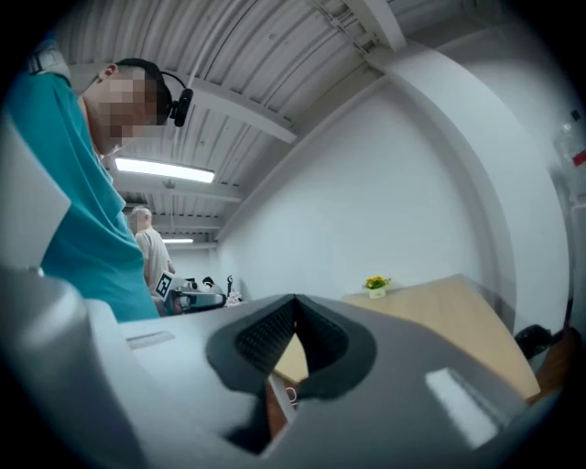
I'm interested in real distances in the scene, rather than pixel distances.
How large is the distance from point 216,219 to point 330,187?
3.32 metres

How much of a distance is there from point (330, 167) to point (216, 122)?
1.37 m

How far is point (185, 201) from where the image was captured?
2.46m

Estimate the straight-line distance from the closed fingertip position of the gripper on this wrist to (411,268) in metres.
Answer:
1.11

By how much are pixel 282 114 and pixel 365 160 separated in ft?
3.63

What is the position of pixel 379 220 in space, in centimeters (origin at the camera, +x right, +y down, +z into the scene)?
(65.8, -7.2, 96.0)

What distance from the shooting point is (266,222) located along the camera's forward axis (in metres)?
1.98

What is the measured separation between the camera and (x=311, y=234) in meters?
1.40

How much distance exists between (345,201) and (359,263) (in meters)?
0.54

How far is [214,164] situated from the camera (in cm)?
179.3

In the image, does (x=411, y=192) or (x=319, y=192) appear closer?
(x=411, y=192)

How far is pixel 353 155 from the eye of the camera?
1.09m

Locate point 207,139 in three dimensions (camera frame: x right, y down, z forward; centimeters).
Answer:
(-106.6, -111.5, 137.5)

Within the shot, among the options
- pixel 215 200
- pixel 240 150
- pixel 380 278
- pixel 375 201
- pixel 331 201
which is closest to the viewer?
pixel 380 278

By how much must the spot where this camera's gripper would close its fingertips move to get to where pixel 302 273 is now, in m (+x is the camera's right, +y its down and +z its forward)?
(0.108, 0.431, 1.381)

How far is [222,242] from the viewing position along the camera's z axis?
11.433ft

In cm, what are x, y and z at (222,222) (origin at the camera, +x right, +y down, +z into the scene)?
(-178.4, -19.1, 328.3)

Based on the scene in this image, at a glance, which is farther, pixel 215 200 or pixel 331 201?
pixel 215 200

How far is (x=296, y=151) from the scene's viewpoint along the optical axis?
1.52m

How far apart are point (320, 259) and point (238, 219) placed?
2036 mm

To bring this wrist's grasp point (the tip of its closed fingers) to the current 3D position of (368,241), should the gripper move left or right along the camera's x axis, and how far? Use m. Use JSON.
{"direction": "right", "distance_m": 0.598}

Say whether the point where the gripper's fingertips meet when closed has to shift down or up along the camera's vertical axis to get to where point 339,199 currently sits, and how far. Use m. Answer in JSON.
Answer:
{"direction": "up", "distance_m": 0.326}

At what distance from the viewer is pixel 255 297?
2232 mm

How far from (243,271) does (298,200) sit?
1.84m

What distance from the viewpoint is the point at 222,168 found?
6.273ft

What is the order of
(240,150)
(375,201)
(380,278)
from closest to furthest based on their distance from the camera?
(380,278) < (375,201) < (240,150)
